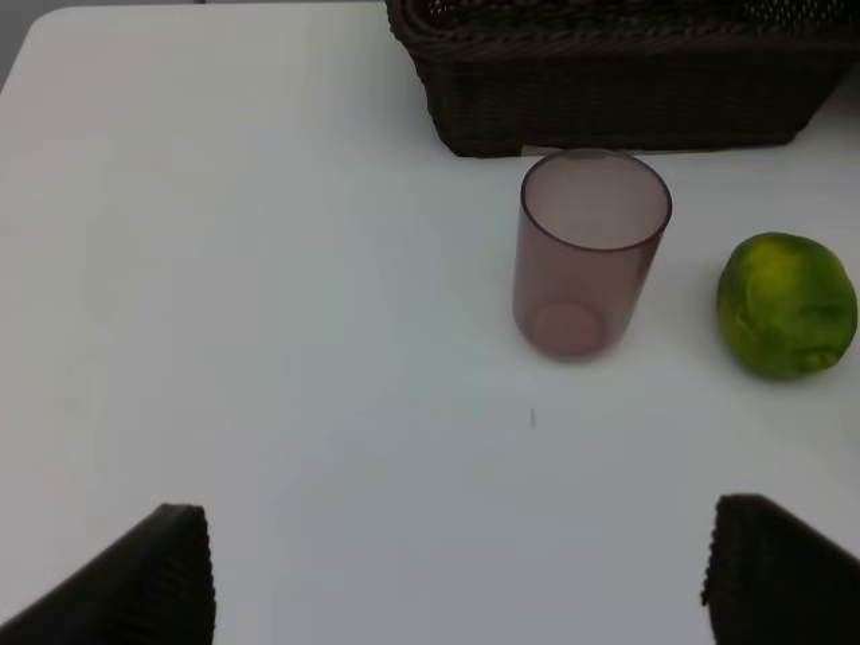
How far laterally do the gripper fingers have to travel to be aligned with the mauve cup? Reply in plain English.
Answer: Maybe 7.5cm to the right.
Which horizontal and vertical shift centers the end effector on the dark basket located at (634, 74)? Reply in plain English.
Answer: The move is 11.2cm to the right and 2.5cm up.
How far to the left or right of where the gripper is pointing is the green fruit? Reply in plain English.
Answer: 16.8cm to the right, more or less.
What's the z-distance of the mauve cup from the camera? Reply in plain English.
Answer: About 39.4cm.
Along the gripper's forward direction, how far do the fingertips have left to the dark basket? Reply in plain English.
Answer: Estimated 38.4cm.
